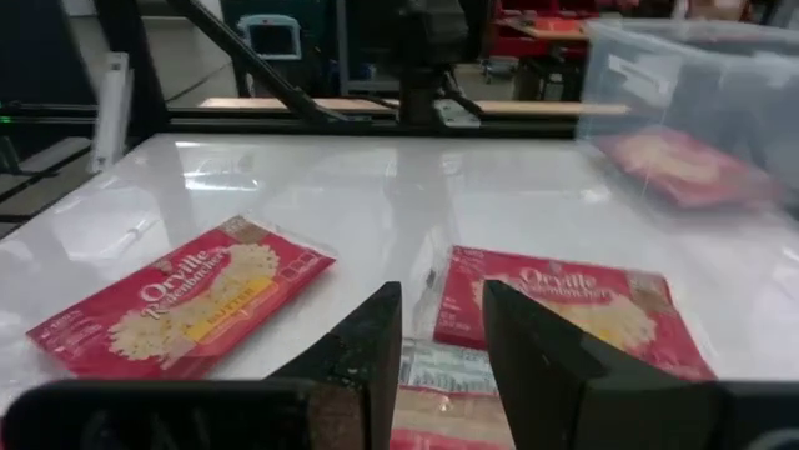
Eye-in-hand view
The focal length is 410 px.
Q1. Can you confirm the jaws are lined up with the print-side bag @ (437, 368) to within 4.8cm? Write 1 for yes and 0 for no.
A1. 0

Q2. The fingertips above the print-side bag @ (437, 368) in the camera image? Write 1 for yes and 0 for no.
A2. 1.

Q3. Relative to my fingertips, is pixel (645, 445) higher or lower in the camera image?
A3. In the camera image, pixel (645, 445) appears lower than the fingertips.

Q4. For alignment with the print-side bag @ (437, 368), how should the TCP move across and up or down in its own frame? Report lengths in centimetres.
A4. It's 0.9cm right and 9.7cm down.

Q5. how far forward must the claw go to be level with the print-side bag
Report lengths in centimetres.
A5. I'd say 8.7cm.

